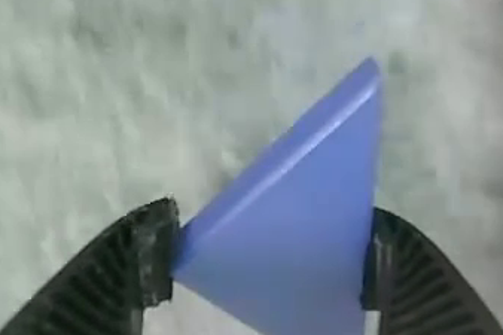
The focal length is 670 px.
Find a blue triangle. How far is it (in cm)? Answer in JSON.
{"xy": [274, 250], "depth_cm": 11.9}
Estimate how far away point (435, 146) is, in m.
0.130
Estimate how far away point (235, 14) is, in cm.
11.9
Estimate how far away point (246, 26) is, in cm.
12.0
